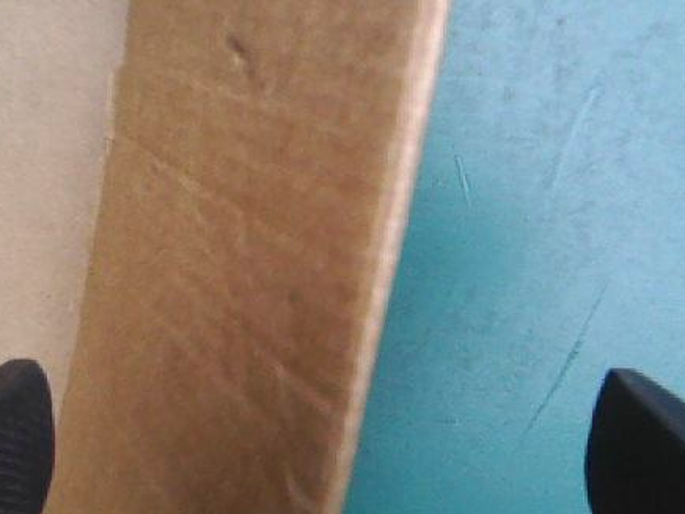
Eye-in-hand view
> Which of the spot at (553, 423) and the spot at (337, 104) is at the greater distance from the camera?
The spot at (553, 423)
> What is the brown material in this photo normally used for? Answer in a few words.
Packing and shipping things
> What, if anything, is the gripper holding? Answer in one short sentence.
The gripper is not holding anything.
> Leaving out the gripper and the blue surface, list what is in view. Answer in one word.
Cardboard
